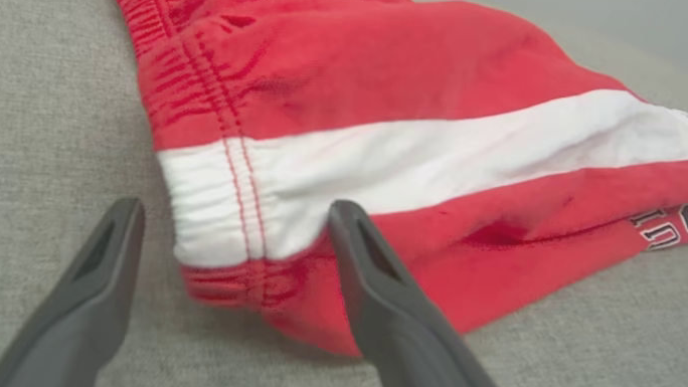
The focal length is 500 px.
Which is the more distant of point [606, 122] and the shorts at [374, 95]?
point [606, 122]
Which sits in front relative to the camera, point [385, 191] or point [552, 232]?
point [385, 191]
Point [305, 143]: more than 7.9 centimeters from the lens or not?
yes
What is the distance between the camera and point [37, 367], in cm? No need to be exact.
about 6 centimeters
